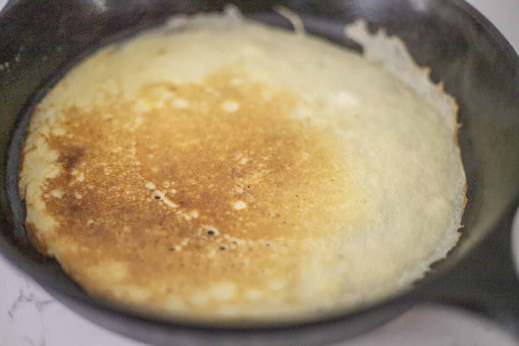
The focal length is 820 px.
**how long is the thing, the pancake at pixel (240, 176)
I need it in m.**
0.225 metres

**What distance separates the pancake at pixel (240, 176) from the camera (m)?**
0.418 metres

